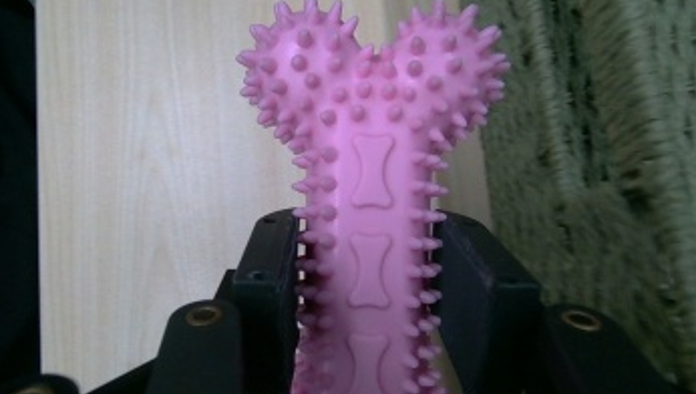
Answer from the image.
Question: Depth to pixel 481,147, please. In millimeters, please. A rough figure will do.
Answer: 233

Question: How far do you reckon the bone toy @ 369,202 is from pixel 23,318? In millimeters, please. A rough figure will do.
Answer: 300

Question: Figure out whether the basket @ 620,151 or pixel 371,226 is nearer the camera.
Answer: pixel 371,226

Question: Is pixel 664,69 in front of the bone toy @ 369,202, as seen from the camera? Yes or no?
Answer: no

